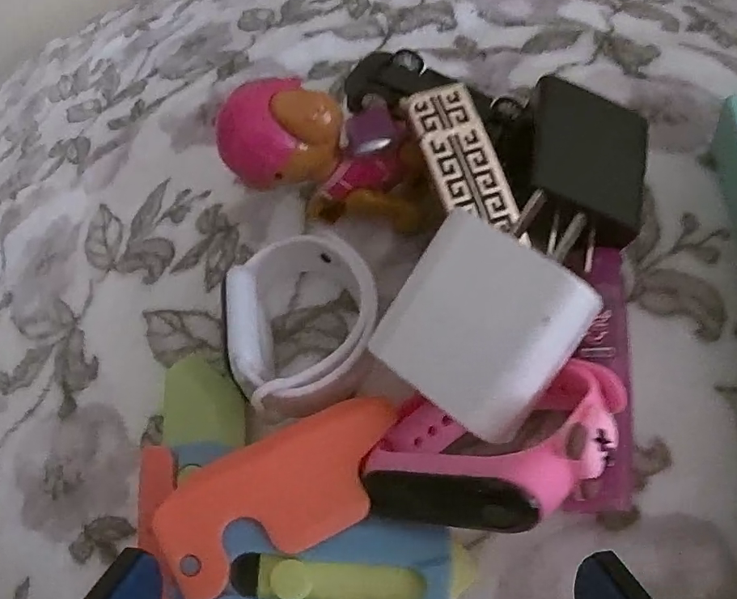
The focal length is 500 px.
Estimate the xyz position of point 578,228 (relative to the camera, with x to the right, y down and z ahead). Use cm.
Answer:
(6.1, -2.3, 13.7)

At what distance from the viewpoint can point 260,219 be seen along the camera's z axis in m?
0.197

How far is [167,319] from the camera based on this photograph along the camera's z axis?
18.6 cm

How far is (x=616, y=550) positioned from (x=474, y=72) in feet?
0.659

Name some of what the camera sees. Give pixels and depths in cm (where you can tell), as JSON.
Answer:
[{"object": "black plug", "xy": [589, 159], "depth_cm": 13.7}, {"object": "patterned bar", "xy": [460, 159], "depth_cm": 13.9}, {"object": "white charger cube", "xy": [484, 330], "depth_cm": 10.6}, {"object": "pink watch", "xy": [484, 474], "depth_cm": 9.2}, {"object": "white band", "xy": [298, 321]}]

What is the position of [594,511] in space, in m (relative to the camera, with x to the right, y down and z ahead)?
(0.059, 0.052, 0.110)

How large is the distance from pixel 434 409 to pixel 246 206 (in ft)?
0.424

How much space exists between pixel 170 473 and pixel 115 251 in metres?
0.130

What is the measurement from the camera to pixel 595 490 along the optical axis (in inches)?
4.38

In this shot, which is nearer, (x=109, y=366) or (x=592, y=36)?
(x=109, y=366)

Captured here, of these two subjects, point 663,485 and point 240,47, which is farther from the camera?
point 240,47

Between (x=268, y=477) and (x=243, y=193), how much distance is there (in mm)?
135

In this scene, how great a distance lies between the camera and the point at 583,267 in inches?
5.49

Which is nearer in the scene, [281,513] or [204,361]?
[281,513]

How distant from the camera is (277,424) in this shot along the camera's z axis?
5.93 inches

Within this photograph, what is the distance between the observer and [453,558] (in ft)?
0.356

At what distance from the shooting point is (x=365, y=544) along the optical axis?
10.7cm

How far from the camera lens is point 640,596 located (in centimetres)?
7.0
